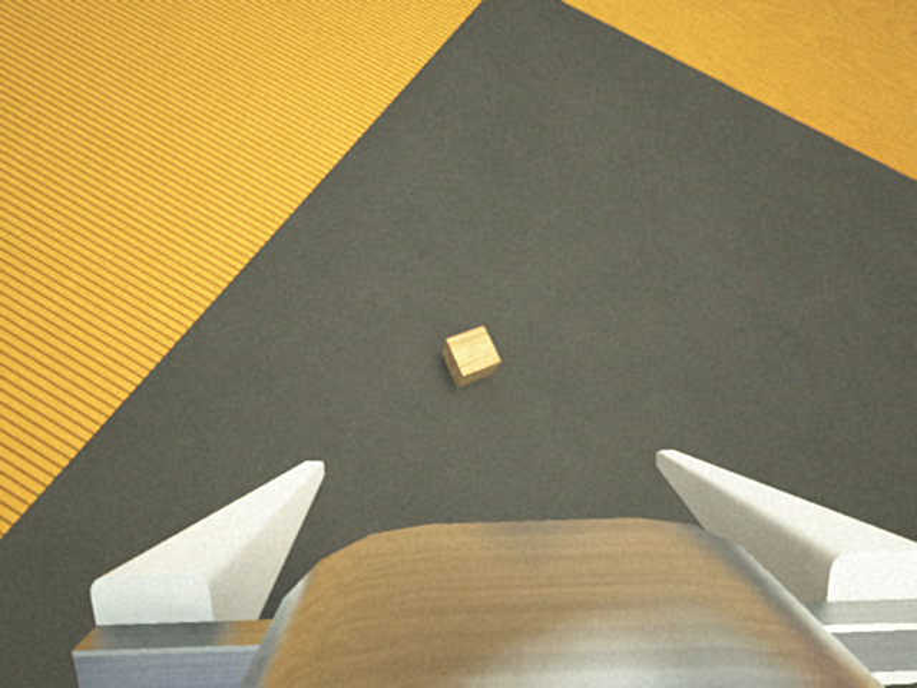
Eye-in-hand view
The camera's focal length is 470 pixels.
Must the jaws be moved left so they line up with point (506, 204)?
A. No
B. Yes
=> A. No
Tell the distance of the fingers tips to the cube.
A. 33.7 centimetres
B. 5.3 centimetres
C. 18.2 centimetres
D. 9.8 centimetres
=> C. 18.2 centimetres
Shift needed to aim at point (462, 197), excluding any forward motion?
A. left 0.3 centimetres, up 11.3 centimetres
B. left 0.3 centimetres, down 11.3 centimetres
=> A. left 0.3 centimetres, up 11.3 centimetres
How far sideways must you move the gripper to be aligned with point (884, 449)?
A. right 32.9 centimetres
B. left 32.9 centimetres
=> A. right 32.9 centimetres
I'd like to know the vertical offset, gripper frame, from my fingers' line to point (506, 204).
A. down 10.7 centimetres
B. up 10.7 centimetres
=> B. up 10.7 centimetres
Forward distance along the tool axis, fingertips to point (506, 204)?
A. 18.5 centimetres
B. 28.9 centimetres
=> B. 28.9 centimetres
